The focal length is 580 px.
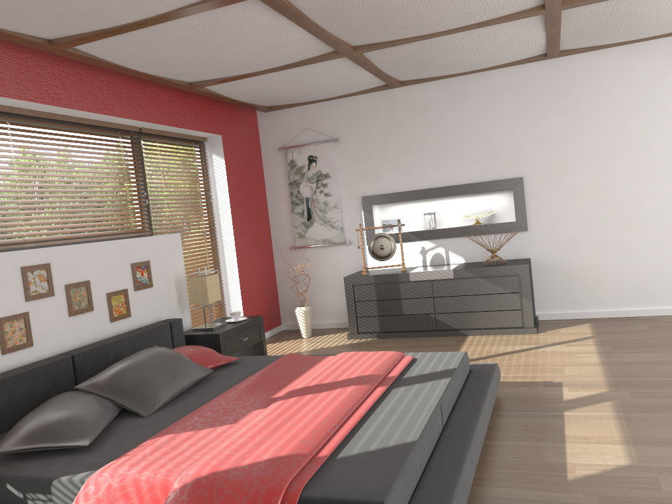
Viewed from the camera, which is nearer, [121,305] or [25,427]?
[25,427]

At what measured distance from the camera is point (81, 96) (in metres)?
3.98

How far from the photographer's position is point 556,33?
4.33 metres

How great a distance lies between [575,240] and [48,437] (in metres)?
4.57

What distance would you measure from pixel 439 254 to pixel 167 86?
2.98 meters

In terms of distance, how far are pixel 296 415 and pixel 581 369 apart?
2266mm

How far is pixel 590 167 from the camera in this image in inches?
207

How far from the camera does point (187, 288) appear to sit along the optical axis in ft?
15.6

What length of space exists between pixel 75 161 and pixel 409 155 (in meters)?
3.11

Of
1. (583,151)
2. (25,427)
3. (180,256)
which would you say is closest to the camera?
(25,427)

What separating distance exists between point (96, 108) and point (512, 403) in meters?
3.39

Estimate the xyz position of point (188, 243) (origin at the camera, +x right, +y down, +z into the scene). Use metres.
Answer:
(-1.37, -0.08, 5.40)

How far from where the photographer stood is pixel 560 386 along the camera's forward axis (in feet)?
11.8

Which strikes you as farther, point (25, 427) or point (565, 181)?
point (565, 181)

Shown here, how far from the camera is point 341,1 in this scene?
3.17m

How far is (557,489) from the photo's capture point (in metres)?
2.35

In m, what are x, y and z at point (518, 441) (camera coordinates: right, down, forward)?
(0.89, 0.93, 2.86)

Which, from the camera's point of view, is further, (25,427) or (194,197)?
(194,197)

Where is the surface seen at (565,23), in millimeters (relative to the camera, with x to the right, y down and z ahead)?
(1621, -1616, 4113)

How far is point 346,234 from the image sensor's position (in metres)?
6.15

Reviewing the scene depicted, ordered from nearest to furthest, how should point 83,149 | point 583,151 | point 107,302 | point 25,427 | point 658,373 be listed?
point 25,427, point 658,373, point 107,302, point 83,149, point 583,151

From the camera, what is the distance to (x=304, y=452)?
212 centimetres

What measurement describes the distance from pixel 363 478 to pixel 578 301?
4.10 meters
